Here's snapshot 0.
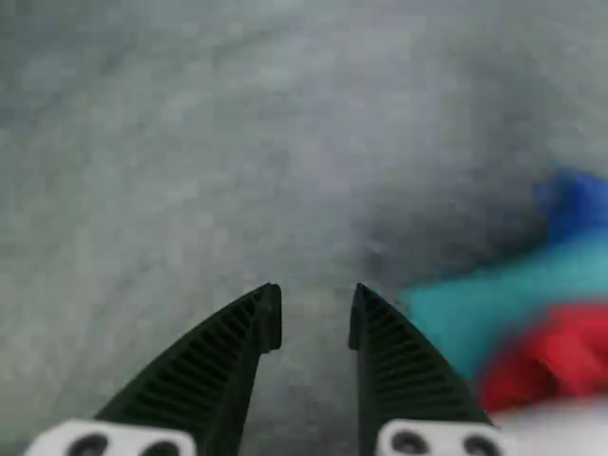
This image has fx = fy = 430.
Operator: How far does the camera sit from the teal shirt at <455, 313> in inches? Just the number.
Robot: 7.8
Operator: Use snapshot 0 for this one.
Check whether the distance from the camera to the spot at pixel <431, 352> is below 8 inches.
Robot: yes
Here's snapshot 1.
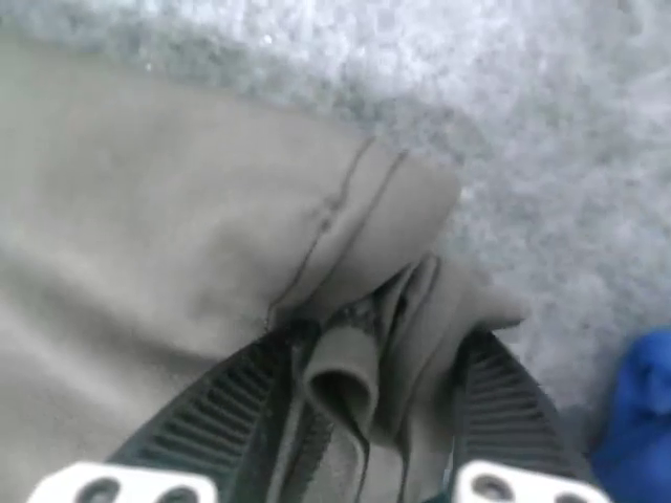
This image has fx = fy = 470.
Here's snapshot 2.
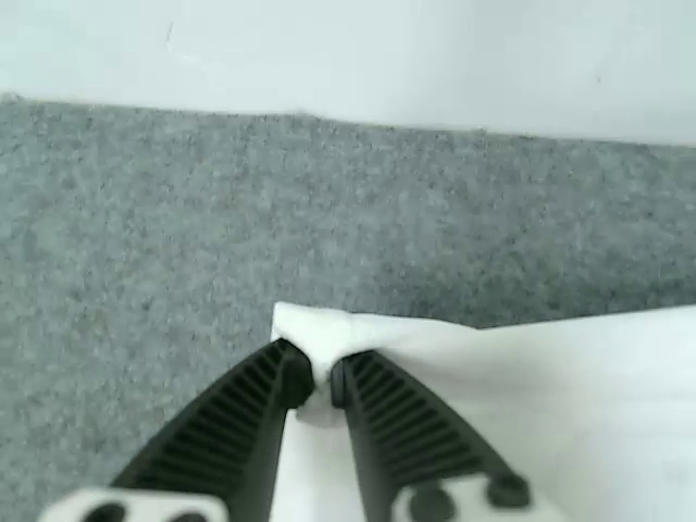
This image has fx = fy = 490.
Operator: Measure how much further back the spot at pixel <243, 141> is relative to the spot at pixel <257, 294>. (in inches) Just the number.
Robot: 1.6
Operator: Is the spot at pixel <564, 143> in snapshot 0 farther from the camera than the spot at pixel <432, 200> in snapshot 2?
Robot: no
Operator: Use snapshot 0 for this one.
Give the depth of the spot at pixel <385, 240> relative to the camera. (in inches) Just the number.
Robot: 8.2
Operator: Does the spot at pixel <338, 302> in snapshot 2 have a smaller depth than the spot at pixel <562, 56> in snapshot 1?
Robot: no
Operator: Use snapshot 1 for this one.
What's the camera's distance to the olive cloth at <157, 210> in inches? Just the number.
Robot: 4.1
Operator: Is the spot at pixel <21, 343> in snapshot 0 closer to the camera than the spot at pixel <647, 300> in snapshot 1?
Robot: no
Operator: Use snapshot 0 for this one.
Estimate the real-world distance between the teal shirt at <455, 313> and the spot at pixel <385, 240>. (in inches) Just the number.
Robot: 1.8
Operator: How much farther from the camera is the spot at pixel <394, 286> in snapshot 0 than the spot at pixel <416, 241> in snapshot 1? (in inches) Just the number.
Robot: 4.2
